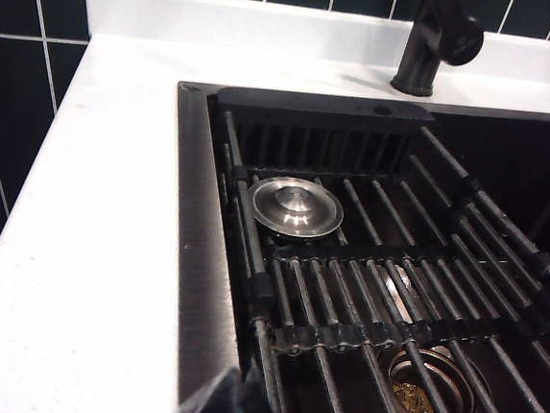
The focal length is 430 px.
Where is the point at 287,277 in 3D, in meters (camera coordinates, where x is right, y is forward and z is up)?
(0.009, 0.328, -0.053)

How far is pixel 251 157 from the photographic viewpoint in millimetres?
420

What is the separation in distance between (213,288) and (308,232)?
0.500 feet

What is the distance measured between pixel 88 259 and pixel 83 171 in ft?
0.26

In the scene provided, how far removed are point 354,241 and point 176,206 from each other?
0.18 meters

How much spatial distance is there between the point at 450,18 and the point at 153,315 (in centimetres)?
35.7

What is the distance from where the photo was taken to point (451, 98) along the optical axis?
19.78 inches

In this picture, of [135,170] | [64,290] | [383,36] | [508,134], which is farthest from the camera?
[383,36]

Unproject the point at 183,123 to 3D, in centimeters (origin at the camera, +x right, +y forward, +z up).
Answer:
(-7.1, 34.1, 6.5)

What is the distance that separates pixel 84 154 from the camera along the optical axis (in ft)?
0.95

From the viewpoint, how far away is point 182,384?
16.7 centimetres

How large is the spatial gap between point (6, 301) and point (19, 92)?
390 millimetres

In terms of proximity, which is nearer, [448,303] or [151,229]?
[151,229]

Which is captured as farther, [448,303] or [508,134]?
[508,134]

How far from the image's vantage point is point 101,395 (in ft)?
0.53

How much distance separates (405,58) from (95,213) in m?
0.38

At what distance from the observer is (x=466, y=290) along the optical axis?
345mm

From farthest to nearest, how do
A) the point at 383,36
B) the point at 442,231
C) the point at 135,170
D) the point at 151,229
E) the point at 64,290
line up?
the point at 383,36 > the point at 442,231 > the point at 135,170 > the point at 151,229 > the point at 64,290

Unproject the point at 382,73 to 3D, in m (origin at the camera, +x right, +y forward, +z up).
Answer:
(0.130, 0.526, 0.161)

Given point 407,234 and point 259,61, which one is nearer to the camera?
point 407,234

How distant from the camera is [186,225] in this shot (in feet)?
0.80

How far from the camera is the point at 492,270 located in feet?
1.08

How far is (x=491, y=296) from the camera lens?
12.71 inches
